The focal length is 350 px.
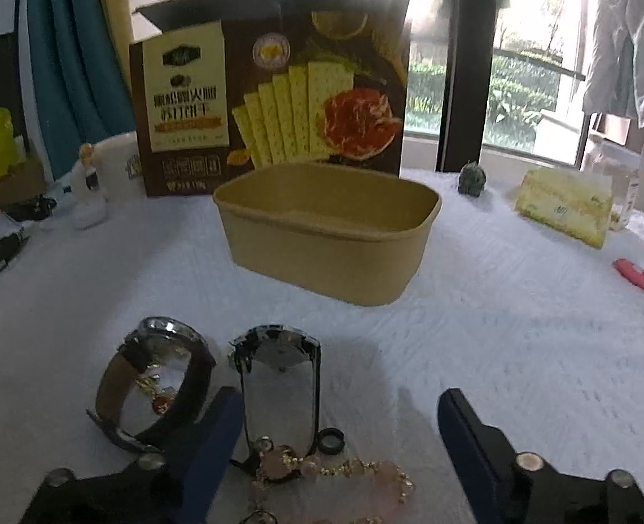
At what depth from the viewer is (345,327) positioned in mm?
211

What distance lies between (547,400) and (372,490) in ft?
0.365

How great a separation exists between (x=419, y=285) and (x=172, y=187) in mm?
331

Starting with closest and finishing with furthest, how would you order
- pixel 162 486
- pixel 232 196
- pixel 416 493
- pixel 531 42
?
1. pixel 162 486
2. pixel 416 493
3. pixel 232 196
4. pixel 531 42

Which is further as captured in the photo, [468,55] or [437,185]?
[468,55]

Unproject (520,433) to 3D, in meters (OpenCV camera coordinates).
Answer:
(0.100, 0.084, 0.137)

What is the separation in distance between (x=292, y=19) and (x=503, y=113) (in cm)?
211.1

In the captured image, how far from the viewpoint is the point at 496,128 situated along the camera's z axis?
1949 millimetres

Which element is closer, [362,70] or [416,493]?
[416,493]

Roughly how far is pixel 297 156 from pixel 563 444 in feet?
1.185

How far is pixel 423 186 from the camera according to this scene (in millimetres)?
271

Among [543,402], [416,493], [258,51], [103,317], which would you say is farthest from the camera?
[258,51]

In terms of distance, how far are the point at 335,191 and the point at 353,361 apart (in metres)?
0.178

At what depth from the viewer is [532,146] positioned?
193.8 centimetres

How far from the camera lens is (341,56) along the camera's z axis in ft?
1.032

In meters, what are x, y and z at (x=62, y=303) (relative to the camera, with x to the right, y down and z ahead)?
(-0.218, 0.028, 0.230)

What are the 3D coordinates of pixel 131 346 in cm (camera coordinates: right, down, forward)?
(-10.4, 4.3, 16.3)

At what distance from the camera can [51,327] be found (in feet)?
0.675

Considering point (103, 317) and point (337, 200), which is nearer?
point (103, 317)

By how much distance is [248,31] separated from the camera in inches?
11.93

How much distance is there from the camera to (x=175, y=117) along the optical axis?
0.363m

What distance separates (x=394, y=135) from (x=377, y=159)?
3.3cm

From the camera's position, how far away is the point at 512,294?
0.236m
